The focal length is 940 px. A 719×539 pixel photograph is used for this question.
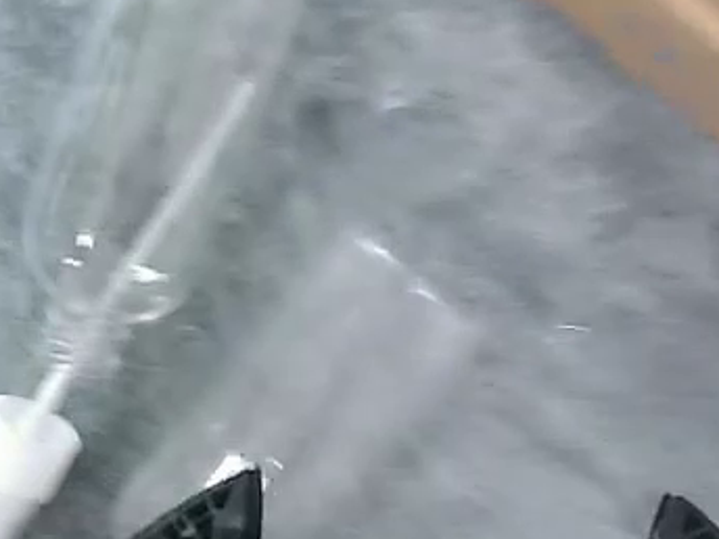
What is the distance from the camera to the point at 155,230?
249 mm

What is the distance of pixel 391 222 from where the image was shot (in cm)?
24.2

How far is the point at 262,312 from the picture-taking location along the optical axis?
0.796 feet

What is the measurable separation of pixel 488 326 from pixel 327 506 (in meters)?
0.061

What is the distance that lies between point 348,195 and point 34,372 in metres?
0.096

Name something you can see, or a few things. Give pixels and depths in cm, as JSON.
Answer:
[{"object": "topless bottle", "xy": [348, 349], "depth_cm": 23.9}]

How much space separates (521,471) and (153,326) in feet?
0.334

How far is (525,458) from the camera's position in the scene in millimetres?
231

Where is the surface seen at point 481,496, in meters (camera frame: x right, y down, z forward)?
(0.031, 0.057, 0.231)

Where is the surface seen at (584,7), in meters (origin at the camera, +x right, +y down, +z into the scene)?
(0.050, -0.058, 0.217)

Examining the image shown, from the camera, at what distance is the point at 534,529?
0.750 feet

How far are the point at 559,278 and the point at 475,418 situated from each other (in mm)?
41

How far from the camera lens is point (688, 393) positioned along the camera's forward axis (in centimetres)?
22.9

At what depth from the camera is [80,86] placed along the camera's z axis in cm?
25.6

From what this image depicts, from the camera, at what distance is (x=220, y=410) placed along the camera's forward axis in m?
0.241
